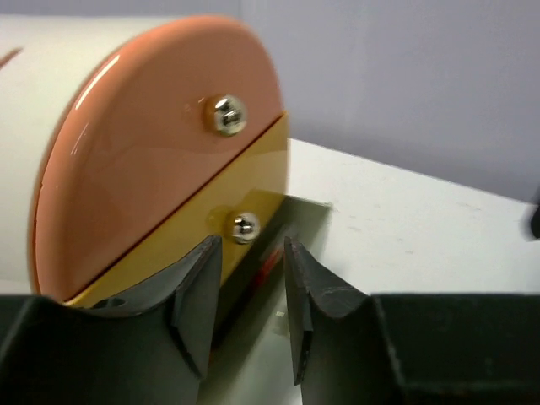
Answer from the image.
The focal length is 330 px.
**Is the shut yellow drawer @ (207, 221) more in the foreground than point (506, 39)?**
Yes

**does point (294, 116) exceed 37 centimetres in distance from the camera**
Yes

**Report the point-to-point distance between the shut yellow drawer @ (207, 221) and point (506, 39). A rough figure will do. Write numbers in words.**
Forty-eight centimetres

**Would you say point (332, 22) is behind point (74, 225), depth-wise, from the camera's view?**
Yes

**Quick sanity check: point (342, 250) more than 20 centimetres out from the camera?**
Yes

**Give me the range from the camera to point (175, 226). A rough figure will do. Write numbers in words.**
Seventeen centimetres

